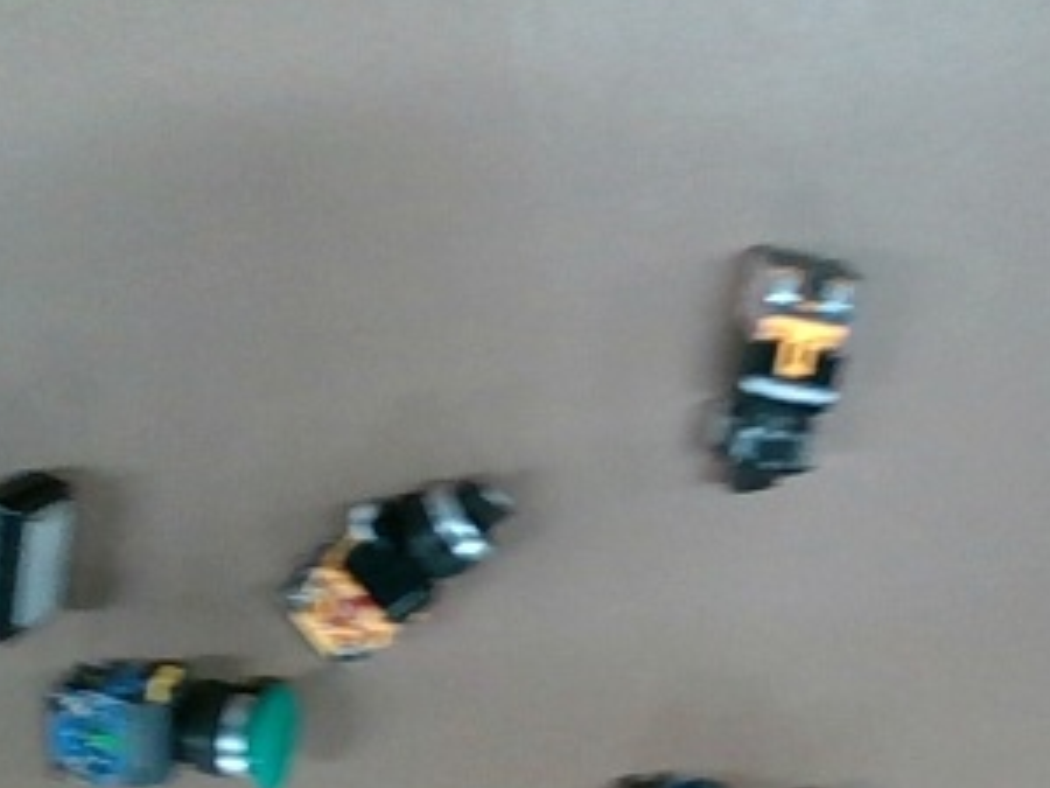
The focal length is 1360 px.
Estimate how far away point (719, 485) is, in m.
0.464
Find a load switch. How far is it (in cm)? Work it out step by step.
Pixel: (113, 726)
Opposite edges: (46, 721), (298, 726)
Apparent span = sqrt((298 - 46)**2 + (726 - 721)**2) = 252 px
Actual span ~ 8.3 cm
Distance from the camera = focal length * actual span / apparent span = 1360 * 8.3 / 252 = 44.8 cm
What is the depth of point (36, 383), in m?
0.440
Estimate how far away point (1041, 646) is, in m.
0.493
